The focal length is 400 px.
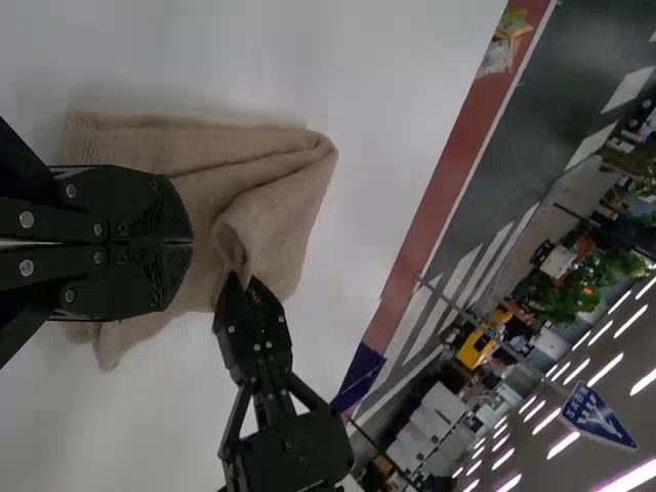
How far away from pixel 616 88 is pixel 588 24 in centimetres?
268.0

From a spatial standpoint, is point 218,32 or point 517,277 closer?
point 218,32

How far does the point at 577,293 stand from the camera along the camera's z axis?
9793 millimetres

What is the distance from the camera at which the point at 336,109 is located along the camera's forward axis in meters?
0.378

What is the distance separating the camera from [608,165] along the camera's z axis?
7303 mm

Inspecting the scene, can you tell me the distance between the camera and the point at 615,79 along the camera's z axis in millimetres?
4834

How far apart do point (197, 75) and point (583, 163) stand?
7.712m

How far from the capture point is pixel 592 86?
430.4 cm

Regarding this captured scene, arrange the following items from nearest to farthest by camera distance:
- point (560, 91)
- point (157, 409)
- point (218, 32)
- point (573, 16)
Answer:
point (218, 32), point (157, 409), point (573, 16), point (560, 91)

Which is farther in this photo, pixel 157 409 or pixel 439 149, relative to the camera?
pixel 439 149

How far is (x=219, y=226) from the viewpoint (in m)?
0.313

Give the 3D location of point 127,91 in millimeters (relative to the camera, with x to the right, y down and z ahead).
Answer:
(-120, -90, 240)

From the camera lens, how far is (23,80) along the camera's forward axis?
20.2 centimetres

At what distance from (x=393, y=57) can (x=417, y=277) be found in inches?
137.91

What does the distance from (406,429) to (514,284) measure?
13.191ft

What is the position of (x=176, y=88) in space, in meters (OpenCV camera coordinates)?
(-0.098, -0.100, 0.260)

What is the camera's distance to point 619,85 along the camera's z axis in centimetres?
521.3
